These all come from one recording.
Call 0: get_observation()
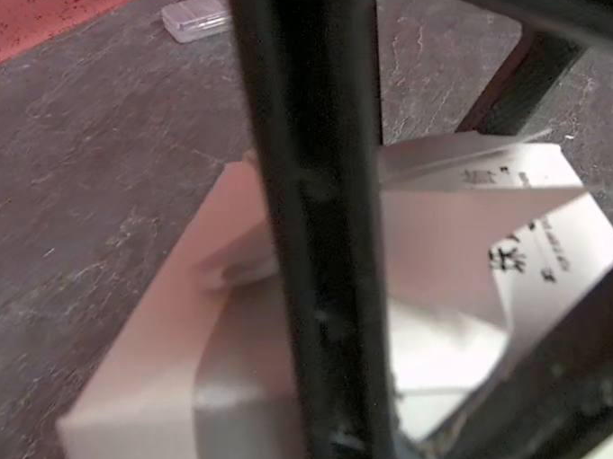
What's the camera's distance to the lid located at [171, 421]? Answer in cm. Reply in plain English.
Around 7.4 centimeters.
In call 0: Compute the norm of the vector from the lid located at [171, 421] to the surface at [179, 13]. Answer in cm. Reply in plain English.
About 51.5 centimeters.
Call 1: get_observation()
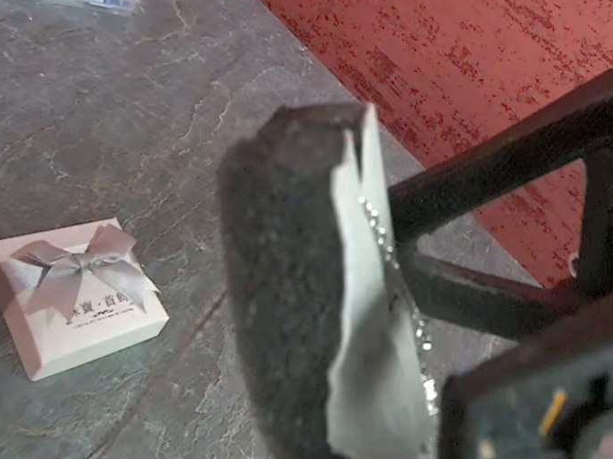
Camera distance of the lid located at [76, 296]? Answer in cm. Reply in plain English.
It's about 36.0 centimeters away.
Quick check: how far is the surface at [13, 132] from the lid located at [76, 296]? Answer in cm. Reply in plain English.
approx 14.1 centimeters
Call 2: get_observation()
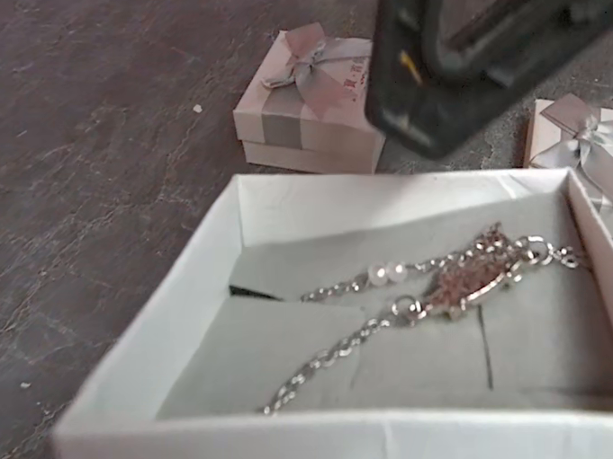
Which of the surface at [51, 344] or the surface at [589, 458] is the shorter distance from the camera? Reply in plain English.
The surface at [589, 458] is in front.
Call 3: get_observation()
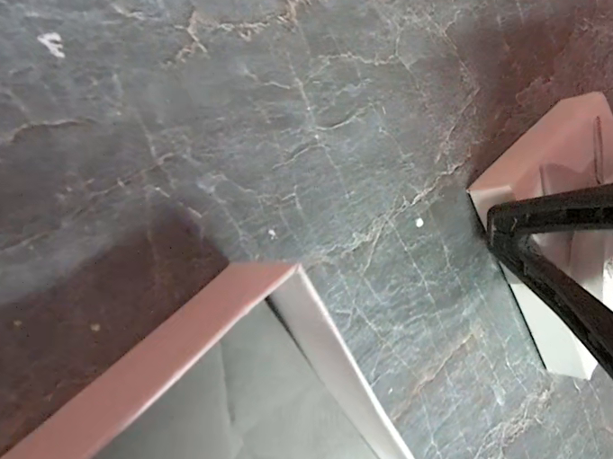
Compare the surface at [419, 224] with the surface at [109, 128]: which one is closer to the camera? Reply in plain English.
The nearer one is the surface at [109, 128].
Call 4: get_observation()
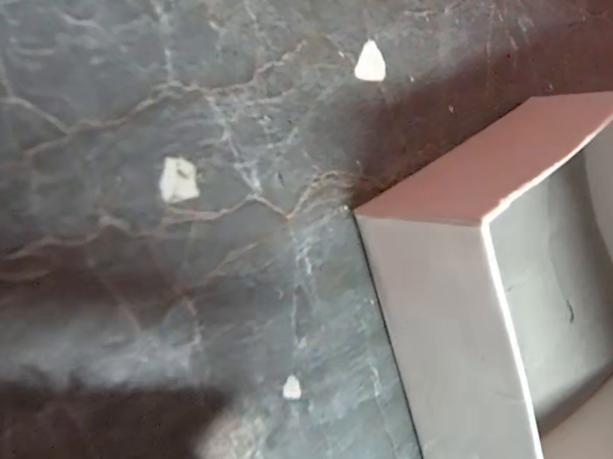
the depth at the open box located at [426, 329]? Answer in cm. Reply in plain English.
Roughly 12.4 centimeters from the viewpoint.
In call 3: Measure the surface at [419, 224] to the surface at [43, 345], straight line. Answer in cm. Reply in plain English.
That's roughly 10.9 centimeters.
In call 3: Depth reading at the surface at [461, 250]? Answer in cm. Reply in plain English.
Somewhere near 20.5 centimeters.
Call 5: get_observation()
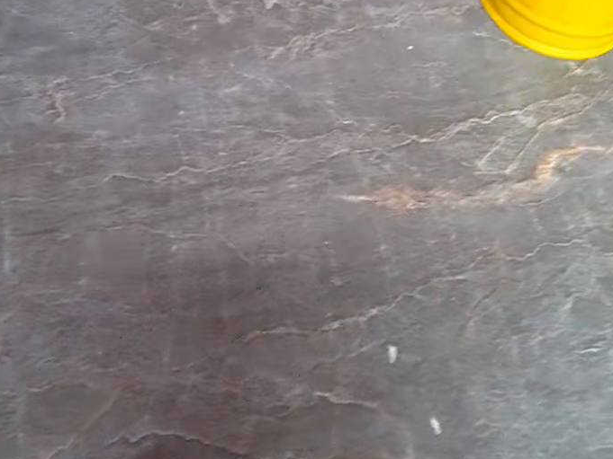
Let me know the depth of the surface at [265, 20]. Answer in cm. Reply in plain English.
About 30.9 centimeters from the camera.
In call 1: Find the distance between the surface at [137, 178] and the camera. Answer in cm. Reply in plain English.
About 46.7 centimeters from the camera.
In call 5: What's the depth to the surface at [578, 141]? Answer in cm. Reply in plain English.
28.5 centimeters.
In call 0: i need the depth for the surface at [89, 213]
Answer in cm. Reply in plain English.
The surface at [89, 213] sits about 38.8 centimeters away.
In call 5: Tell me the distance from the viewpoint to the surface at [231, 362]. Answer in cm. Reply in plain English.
Approximately 23.8 centimeters.
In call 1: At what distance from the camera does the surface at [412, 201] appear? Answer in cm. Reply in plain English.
Estimated at 12.1 centimeters.
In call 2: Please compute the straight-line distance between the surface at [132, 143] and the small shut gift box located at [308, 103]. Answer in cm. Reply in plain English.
Just about 11.2 centimeters.
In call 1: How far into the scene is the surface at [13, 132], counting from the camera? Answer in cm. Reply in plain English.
It's roughly 43.7 centimeters from the lens.
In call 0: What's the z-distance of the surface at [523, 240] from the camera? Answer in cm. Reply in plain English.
Roughly 8.8 centimeters.
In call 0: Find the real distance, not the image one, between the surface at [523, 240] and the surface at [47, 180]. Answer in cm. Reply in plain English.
Estimated: 38.0 centimeters.
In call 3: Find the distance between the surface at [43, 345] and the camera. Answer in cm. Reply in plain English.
I'd estimate 13.9 centimeters.
